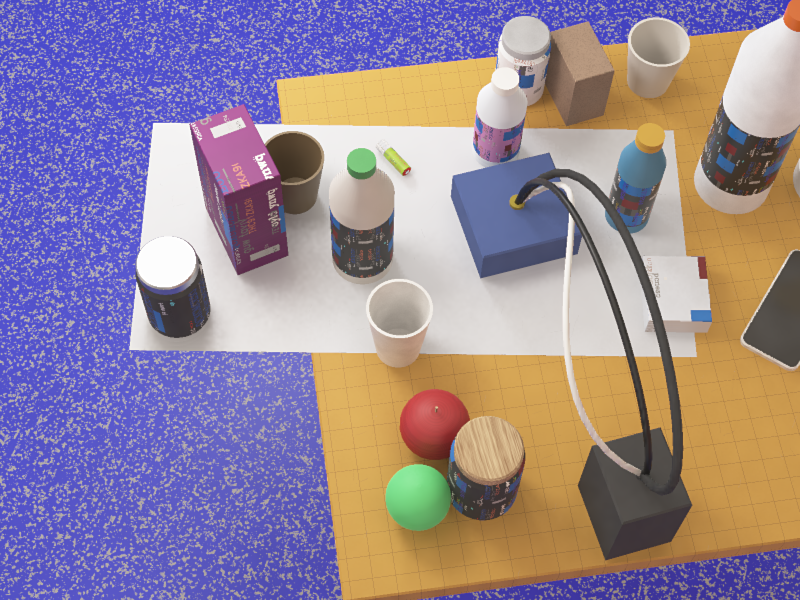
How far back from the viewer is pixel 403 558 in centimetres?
144.1

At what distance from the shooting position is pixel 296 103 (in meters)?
1.705

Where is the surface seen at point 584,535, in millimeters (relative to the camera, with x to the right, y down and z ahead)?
(190, 242, 1456)

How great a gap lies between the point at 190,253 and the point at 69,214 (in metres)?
1.043

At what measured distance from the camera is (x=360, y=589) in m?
1.425

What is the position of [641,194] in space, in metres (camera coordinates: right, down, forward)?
(0.265, -0.116, 1.552)

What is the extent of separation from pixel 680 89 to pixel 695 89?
18 mm

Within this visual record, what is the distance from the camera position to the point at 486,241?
5.124 feet

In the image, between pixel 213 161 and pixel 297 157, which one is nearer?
pixel 213 161

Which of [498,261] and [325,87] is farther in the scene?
[325,87]

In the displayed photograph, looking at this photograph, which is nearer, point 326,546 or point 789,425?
point 789,425

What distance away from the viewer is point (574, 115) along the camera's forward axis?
1.680 meters

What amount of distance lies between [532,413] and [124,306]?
104.7 centimetres

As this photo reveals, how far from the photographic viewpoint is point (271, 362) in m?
2.324

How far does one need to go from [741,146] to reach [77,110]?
4.618 feet

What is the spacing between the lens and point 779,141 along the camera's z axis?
4.971ft

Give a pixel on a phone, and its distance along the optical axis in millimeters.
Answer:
[778, 319], 1568 millimeters

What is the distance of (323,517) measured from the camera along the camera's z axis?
2200 mm

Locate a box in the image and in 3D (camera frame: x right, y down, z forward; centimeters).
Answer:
[578, 73], at (20.5, -26.0, 162.2)
